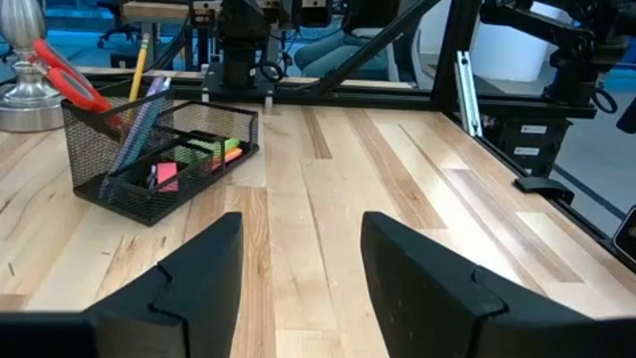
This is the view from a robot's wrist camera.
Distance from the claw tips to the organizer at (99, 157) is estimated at 365 millimeters.
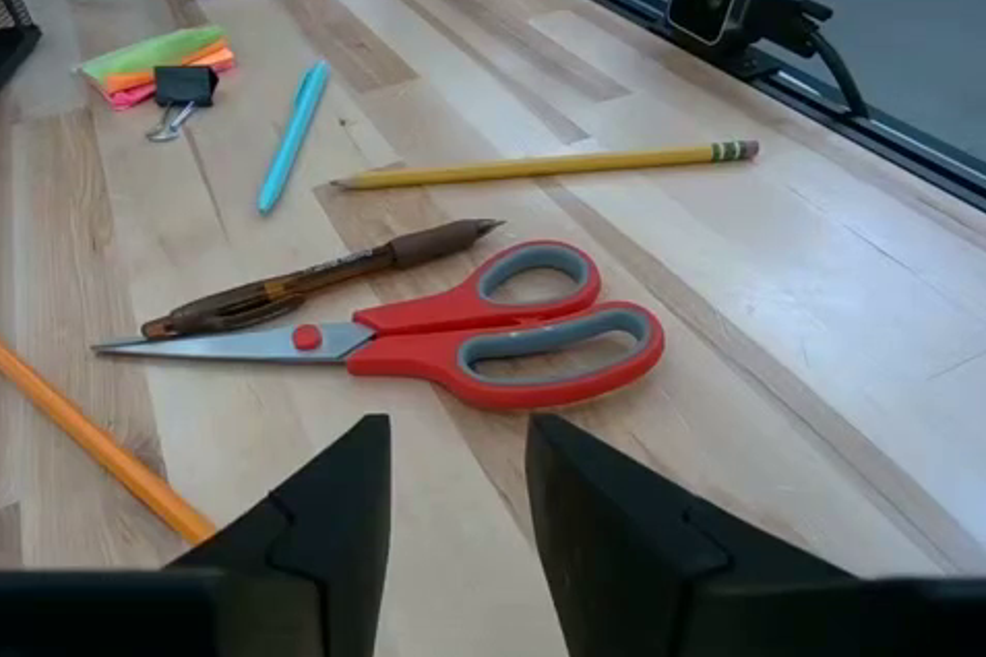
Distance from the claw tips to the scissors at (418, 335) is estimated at 123 millimeters.
